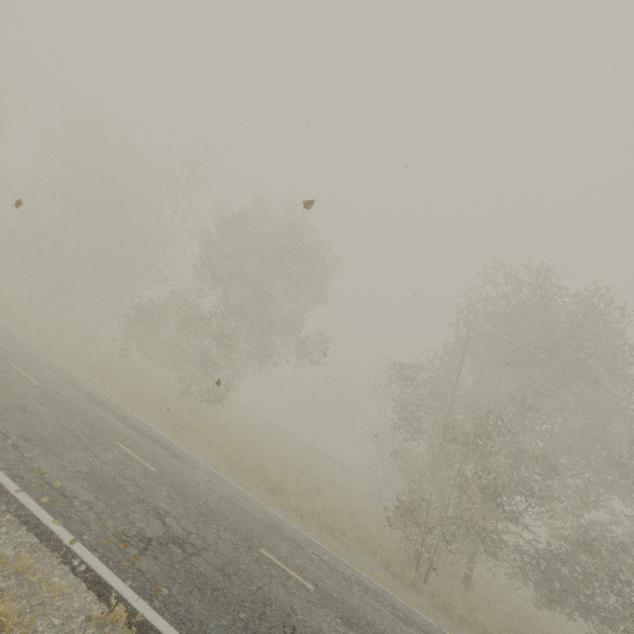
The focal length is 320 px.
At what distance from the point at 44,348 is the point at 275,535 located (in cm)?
1473

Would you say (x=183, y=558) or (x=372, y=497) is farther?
(x=372, y=497)

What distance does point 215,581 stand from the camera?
574 cm

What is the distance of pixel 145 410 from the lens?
15.2 metres

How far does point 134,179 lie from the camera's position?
32.2m

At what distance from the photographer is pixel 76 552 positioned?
480 cm

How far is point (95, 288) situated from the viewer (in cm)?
2642

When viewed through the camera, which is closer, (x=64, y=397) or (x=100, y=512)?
(x=100, y=512)

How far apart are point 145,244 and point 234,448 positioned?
19073 mm

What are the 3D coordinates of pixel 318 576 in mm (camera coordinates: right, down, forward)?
(38, 6595, 8070)

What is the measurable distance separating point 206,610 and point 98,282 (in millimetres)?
26616

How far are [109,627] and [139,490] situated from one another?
11.2 ft

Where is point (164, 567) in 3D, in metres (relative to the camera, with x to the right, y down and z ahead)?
(-2.61, 4.29, 5.43)

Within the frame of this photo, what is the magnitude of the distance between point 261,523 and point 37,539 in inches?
230

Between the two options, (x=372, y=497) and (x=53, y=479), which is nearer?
(x=53, y=479)

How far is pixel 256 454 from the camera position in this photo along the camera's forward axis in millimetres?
18203

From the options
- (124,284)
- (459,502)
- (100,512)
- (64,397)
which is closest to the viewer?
(100,512)

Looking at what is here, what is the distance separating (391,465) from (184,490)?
75.1 feet

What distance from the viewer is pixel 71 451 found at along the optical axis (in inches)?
288

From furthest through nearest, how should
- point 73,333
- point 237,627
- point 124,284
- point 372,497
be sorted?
point 124,284 → point 372,497 → point 73,333 → point 237,627

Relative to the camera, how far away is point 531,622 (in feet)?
51.0

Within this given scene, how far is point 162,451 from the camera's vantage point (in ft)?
34.5

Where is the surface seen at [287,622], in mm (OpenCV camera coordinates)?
(-529, 5532, 5738)
